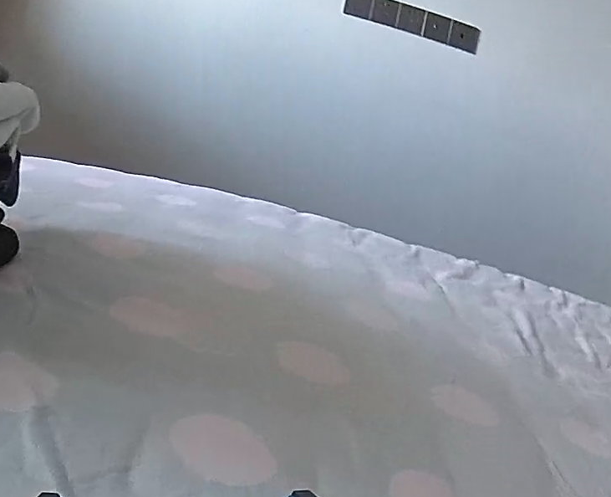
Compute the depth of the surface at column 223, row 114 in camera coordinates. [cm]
186.2
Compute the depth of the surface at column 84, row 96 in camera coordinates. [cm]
183.7
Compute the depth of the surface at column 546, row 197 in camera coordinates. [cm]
193.1
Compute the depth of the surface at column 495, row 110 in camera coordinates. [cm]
188.2
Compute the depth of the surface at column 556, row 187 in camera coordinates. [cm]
192.4
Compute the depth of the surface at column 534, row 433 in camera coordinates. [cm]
52.9
